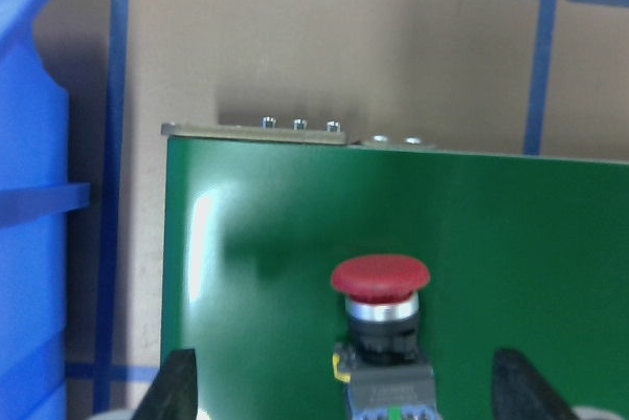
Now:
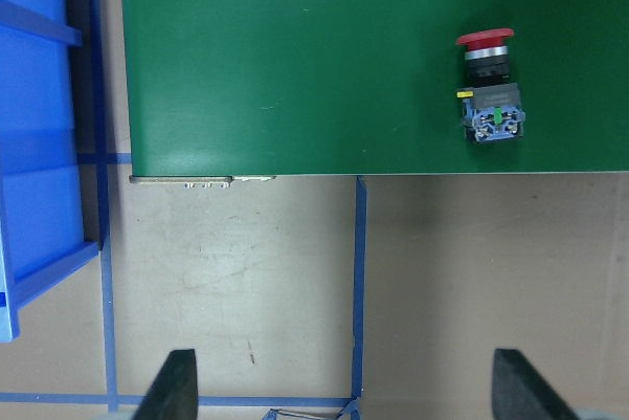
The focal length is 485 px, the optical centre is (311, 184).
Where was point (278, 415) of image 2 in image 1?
out of view
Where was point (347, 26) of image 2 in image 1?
[547, 242]
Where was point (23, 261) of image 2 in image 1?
out of view
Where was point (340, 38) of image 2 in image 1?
[533, 260]
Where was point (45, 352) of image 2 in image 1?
out of view
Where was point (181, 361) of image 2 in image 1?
on the gripper
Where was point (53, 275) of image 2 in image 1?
out of view
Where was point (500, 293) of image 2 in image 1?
out of view
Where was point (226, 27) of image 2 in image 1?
[343, 231]
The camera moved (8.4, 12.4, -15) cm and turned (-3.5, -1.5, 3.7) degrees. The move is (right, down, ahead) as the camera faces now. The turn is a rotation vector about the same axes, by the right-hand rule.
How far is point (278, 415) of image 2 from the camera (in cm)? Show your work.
Same point in image 1: out of view, so can't triangulate
Depth: about 47.8 cm
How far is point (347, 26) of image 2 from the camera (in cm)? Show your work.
Same point in image 1: (547, 242)
Lens distortion: small
Corrected for the turn = (547, 242) rotated by (3.5, 1.5, -3.7) degrees = (564, 197)
Parallax in x = 564 - 347 = 217 px
Pixels from centre = 564 - 311 = 253 px
Depth = (focal length * move right - pixels from centre * move ahead) / parallax = (485 * 8.4 - 253 * (-15)) / 217 = (4074 - (-3795)) / 217 = 7869 / 217 = 36.3 cm
